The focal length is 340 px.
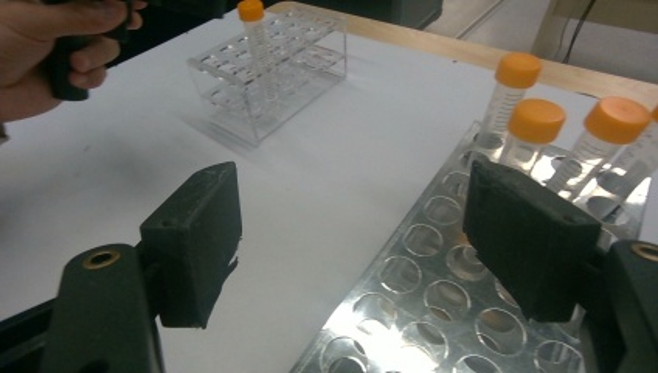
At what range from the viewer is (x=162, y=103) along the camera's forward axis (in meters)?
0.408

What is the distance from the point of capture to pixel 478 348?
13.5cm

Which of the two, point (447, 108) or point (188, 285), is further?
point (447, 108)

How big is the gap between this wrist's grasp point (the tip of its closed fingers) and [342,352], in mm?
67

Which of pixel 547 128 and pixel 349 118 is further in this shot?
pixel 349 118

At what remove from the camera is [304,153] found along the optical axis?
332 millimetres

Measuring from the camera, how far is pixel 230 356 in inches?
8.31

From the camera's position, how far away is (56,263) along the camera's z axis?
0.868ft

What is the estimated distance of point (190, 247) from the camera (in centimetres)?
7.1

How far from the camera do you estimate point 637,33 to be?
1814mm

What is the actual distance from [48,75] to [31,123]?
8.00 inches

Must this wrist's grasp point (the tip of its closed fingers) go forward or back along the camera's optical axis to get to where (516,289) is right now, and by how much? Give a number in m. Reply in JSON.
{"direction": "back", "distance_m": 0.030}

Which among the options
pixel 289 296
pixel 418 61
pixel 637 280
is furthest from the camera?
pixel 418 61

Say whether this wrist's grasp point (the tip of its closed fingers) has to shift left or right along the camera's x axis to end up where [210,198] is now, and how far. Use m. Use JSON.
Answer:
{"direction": "left", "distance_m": 0.037}

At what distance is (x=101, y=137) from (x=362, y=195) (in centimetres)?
29.6

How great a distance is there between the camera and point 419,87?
1.293ft

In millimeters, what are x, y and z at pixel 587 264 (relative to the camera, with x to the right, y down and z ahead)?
(54, 16, 70)

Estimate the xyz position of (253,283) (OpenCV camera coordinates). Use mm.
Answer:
(-54, 70, 243)

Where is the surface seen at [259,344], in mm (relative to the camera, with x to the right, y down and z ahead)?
(-44, 101, 215)

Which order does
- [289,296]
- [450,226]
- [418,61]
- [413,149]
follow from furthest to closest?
1. [418,61]
2. [413,149]
3. [289,296]
4. [450,226]

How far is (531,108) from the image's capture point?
0.481 feet

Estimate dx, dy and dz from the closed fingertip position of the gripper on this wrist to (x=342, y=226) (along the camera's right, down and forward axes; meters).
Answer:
(0.002, 0.025, 0.159)

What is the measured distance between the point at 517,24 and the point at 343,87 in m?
2.183

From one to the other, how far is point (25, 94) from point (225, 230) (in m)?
0.258

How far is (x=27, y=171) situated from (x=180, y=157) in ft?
0.514

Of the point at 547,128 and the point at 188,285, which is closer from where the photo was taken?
the point at 188,285

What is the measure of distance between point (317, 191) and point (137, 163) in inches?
7.39
